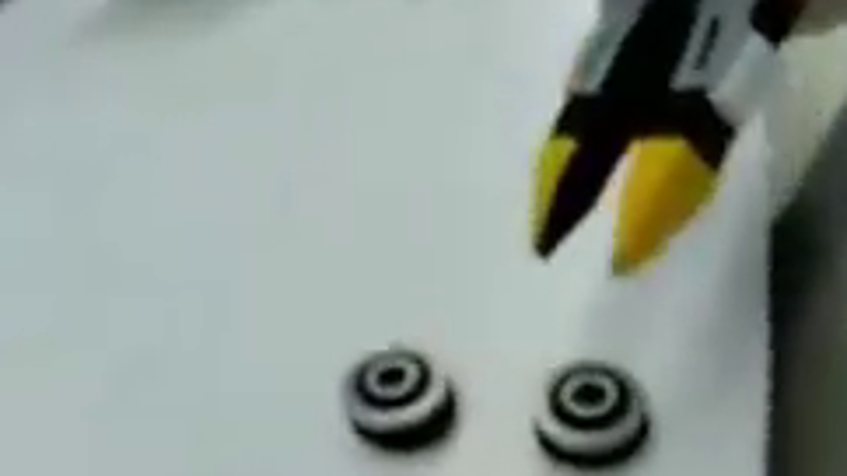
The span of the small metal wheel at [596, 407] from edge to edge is 0.039 m.
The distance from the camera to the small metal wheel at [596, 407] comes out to 0.259 m.
